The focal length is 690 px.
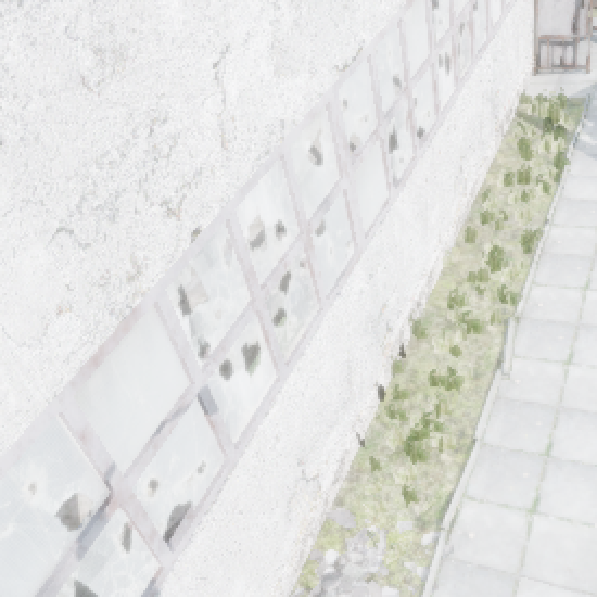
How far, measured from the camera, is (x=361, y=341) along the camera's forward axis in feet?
34.2

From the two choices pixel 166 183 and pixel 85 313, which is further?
pixel 166 183

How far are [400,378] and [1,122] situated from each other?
332 inches

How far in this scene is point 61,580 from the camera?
540cm

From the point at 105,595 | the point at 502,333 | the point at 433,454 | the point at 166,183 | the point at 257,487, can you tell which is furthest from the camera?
the point at 502,333

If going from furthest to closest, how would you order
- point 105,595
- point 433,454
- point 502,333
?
point 502,333 > point 433,454 > point 105,595

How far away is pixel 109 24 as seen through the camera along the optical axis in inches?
211

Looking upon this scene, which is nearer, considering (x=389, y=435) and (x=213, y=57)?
(x=213, y=57)

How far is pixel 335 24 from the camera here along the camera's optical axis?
8.60m

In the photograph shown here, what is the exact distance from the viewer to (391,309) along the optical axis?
11.5m

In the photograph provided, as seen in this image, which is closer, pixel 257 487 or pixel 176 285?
pixel 257 487

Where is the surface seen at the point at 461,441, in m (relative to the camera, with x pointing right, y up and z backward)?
(2.54, -2.24, -10.42)

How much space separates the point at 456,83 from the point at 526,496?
8066 mm

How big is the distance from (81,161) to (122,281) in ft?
3.22

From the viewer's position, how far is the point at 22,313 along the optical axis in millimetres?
4844

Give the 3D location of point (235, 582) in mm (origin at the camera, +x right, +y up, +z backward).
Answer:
(-696, -3263, -7733)

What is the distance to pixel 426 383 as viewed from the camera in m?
11.6

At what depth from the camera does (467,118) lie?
14401 mm

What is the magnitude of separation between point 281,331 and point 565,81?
46.5 ft

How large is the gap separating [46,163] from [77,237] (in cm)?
56

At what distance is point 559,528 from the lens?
8898 mm

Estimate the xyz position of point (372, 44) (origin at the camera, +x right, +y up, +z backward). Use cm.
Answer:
(105, 342, -974)

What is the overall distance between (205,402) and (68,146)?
2.88 m
